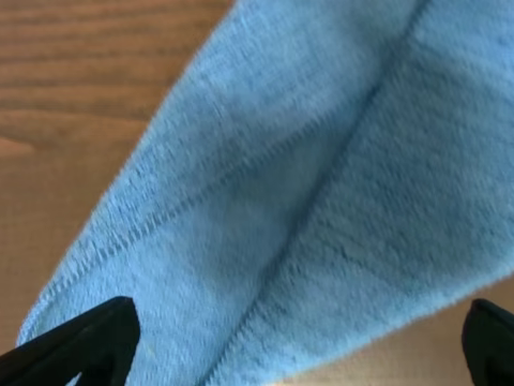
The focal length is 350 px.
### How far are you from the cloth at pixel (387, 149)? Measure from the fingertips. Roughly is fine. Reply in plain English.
82 millimeters away.

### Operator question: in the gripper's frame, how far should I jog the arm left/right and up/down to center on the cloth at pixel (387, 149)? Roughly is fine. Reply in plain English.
You'd move 38 millimeters right and 24 millimeters up.

